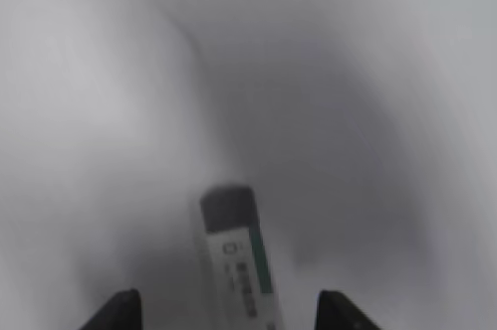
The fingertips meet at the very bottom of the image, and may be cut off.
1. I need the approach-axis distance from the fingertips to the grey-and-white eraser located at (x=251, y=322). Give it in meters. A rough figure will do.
0.02 meters
